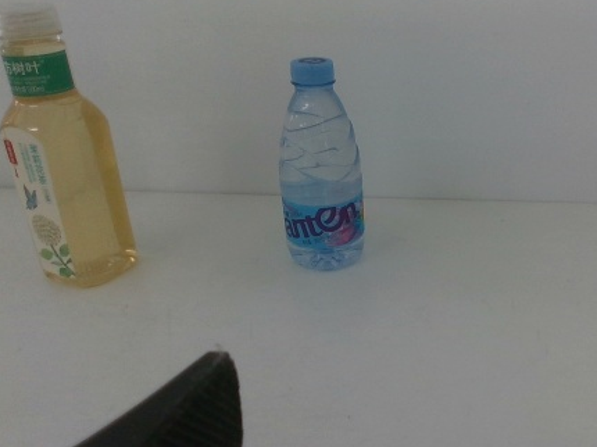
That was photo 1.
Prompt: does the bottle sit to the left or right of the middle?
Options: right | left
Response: left

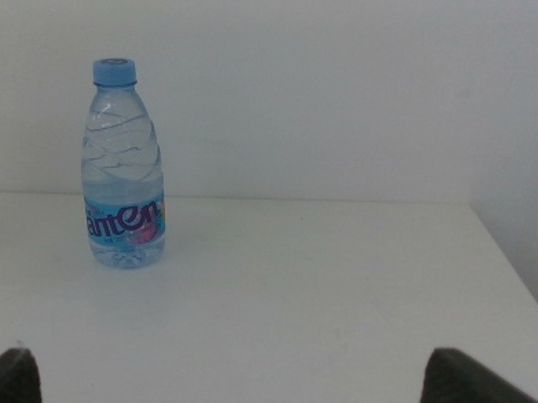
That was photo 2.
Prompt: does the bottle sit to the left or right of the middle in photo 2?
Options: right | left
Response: left

